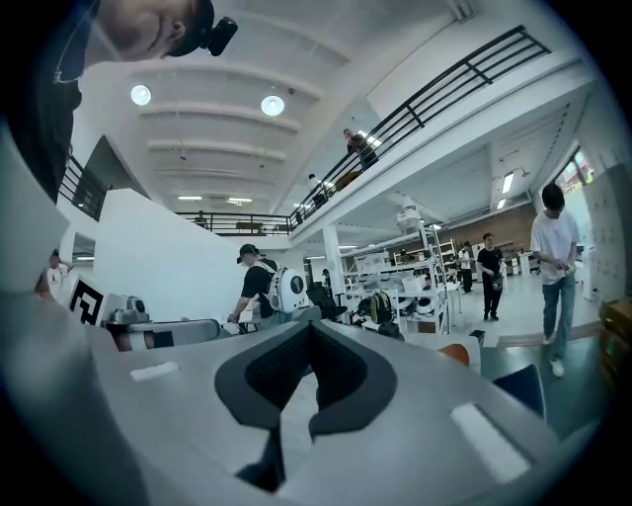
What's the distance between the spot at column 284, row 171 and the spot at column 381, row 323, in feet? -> 19.8 feet
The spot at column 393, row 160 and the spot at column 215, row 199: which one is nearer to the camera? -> the spot at column 393, row 160
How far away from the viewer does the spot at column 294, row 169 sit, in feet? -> 16.2 feet
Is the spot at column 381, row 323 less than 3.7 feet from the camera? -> no
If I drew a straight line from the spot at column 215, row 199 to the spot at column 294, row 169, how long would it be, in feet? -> 14.2 feet
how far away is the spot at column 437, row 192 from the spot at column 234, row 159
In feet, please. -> 21.6 feet
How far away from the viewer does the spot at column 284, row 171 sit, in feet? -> 18.5 feet
